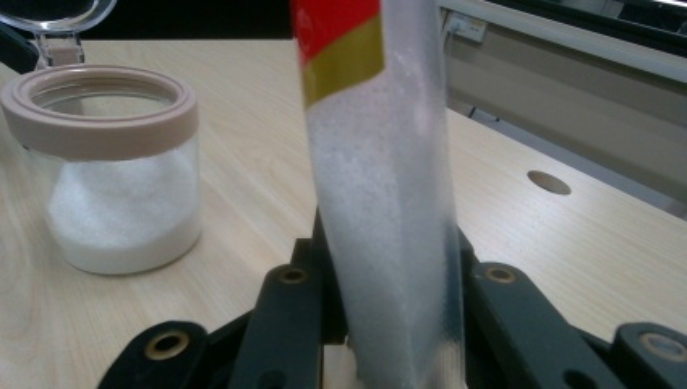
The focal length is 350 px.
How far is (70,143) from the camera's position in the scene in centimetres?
14.3

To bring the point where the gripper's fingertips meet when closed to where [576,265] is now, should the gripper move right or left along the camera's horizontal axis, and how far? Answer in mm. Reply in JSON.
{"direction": "right", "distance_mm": 187}

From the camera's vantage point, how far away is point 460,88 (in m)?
1.597

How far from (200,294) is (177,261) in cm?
2.9

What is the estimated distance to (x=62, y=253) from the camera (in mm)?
196

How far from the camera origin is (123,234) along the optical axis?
0.180 metres

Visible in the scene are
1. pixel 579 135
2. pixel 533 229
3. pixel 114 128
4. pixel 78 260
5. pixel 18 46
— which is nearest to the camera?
pixel 114 128

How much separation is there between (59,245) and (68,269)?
0.070 feet

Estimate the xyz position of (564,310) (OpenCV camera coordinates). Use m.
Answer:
(0.155, 0.081, 0.244)

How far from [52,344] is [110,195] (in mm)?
72

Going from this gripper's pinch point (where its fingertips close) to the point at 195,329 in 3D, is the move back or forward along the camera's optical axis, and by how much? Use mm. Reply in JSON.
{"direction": "back", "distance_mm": 49}

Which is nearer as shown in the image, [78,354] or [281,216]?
[78,354]

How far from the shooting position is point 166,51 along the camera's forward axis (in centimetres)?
49.9

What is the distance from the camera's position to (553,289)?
26.1 cm

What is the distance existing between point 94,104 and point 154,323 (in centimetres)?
12.0

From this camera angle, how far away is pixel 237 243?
0.232 m

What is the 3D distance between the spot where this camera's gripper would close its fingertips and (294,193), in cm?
18.6

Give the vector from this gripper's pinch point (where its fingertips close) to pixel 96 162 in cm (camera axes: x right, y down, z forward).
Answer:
(-11.6, -2.0, 4.0)

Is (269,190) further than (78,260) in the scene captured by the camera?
Yes

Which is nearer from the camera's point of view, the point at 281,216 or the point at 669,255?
the point at 281,216

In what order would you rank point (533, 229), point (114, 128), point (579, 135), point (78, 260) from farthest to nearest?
point (579, 135) → point (533, 229) → point (78, 260) → point (114, 128)

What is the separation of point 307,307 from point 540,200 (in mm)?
377

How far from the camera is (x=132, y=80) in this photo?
193 mm

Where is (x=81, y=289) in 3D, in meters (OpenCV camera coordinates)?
(-0.137, 0.050, 0.184)

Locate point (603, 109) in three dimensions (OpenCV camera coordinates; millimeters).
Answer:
(933, -303, 1250)

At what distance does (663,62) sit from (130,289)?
144.7 cm

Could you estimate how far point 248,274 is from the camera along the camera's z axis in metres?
0.213
